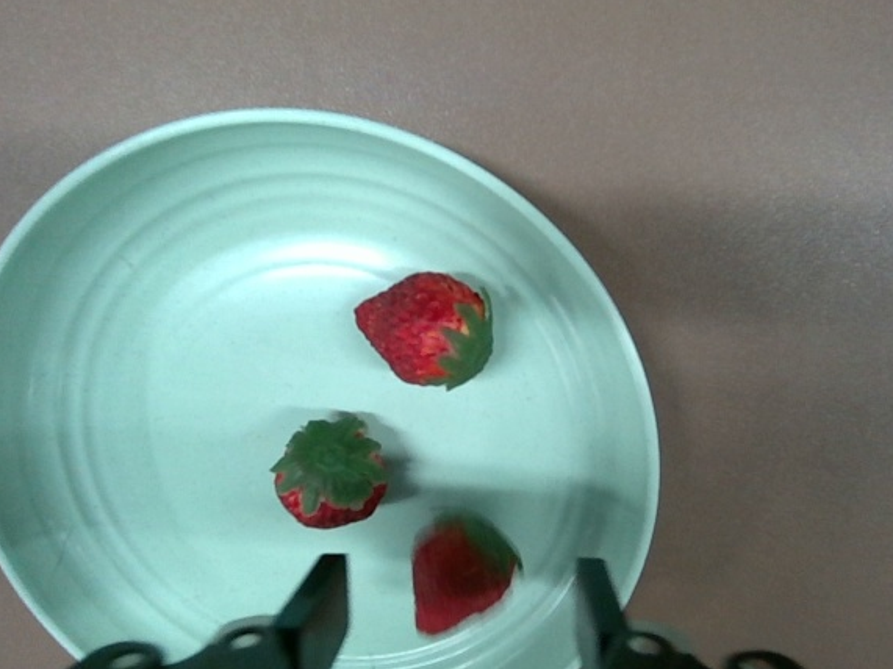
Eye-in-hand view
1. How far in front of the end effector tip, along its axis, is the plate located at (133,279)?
0.7 inches
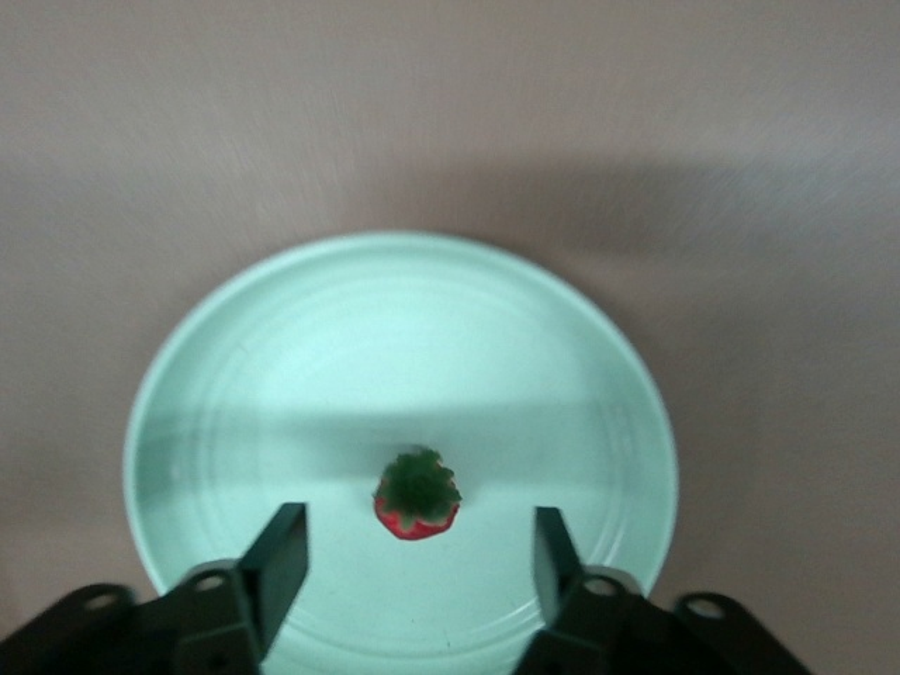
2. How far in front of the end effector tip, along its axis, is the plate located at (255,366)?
1.7 inches
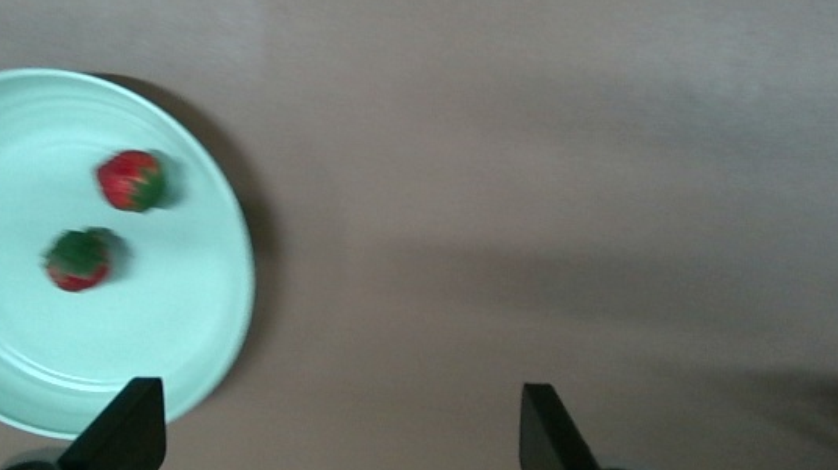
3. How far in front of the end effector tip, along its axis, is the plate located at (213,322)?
6.2 inches
